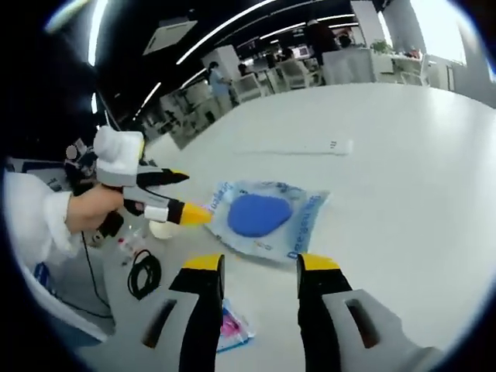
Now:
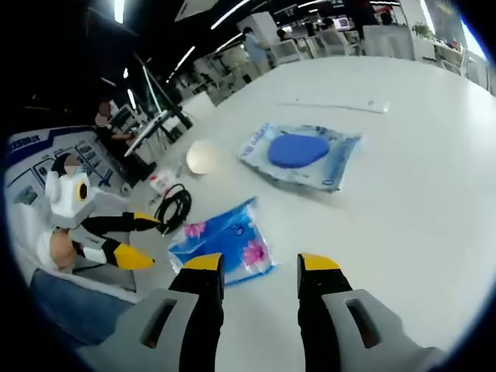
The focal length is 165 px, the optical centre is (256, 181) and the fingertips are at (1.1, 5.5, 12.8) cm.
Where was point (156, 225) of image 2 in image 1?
[130, 290]
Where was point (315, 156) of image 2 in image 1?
[277, 222]
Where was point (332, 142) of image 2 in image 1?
[294, 203]
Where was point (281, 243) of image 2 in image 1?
[253, 319]
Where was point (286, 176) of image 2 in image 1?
[248, 248]
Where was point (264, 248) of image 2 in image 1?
[238, 323]
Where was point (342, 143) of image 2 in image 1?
[305, 206]
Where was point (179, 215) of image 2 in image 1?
[151, 283]
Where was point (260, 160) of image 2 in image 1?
[222, 228]
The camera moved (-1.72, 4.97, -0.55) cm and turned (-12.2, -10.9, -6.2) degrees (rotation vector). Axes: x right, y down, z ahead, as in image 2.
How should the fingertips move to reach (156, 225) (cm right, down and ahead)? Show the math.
Match in image 1: (130, 290)
Lens distortion: too large to triangulate
Estimated depth: about 22.9 cm
Right of the camera: about -16.7 cm
Down from the camera: about 7.3 cm
From the fingertips = (right, down, depth) - fingertips = (-16.7, 7.3, 22.9) - (1.1, 5.5, 12.8) = (-17.8, 1.8, 10.1) cm
Is that point where the fingertips would close? no
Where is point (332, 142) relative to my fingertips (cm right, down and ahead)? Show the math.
Match in image 1: (294, 203)
Lens distortion: too large to triangulate
Estimated depth: about 21.8 cm
Right of the camera: about 11.0 cm
Down from the camera: about -5.7 cm
From the fingertips = (right, down, depth) - fingertips = (11.0, -5.7, 21.8) - (1.1, 5.5, 12.8) = (9.9, -11.2, 9.0) cm
Is that point where the fingertips would close? no
